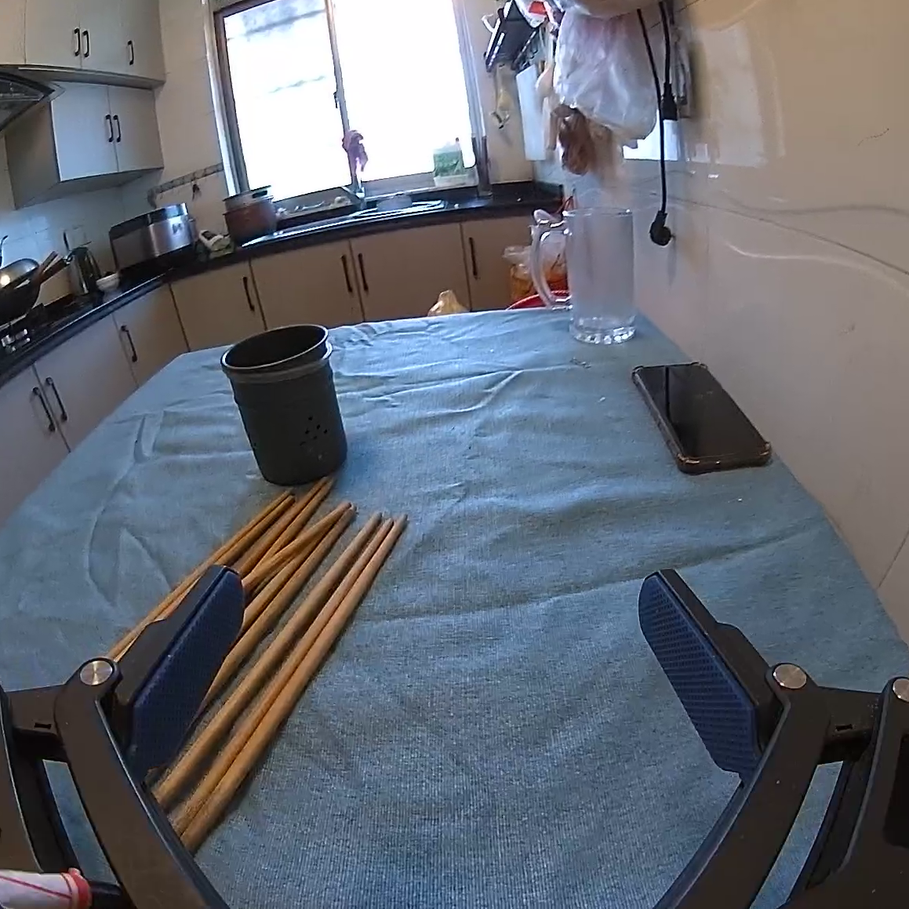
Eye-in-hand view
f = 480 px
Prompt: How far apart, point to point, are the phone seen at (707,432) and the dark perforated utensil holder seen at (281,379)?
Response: Around 31.4 cm, point to point.

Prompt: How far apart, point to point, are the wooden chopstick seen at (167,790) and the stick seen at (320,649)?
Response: Around 10.9 cm, point to point.

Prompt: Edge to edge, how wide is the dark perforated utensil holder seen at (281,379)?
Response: Something like 7.1 cm.

